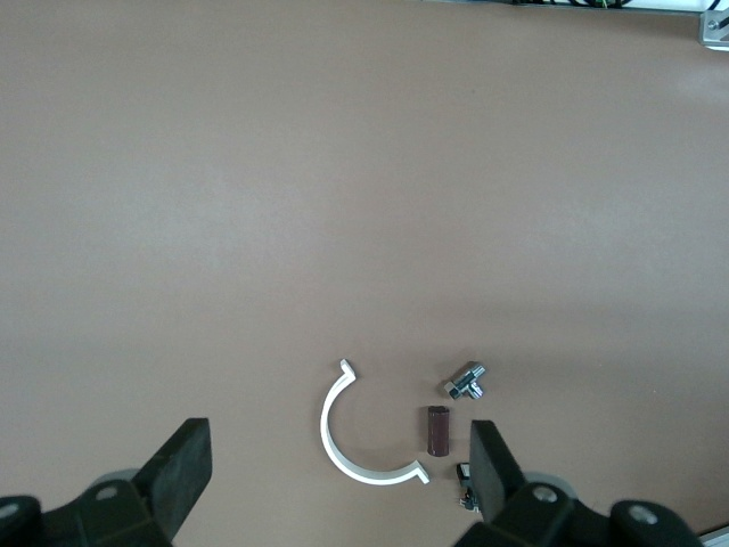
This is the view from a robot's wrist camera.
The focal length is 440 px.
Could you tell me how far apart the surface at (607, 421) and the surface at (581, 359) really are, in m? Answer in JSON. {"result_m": 0.097}
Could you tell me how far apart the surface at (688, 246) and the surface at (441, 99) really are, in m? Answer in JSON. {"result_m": 0.399}
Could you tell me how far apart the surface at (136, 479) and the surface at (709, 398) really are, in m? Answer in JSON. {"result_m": 0.749}
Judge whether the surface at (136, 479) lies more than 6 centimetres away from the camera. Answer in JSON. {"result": true}
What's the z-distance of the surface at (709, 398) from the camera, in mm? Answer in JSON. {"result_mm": 618}
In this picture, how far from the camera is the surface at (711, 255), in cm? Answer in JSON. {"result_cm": 60.9}
